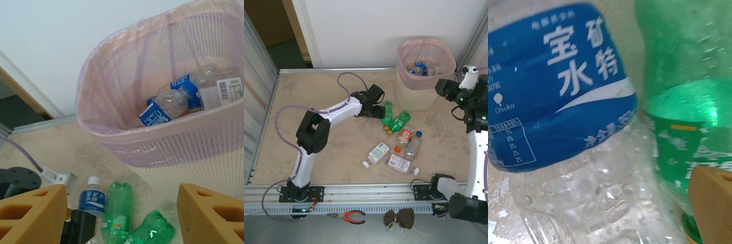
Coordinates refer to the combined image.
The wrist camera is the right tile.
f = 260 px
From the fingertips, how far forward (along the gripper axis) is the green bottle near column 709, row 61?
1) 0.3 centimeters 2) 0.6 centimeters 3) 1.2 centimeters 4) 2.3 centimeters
4
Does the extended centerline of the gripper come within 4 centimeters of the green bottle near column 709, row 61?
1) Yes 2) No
2
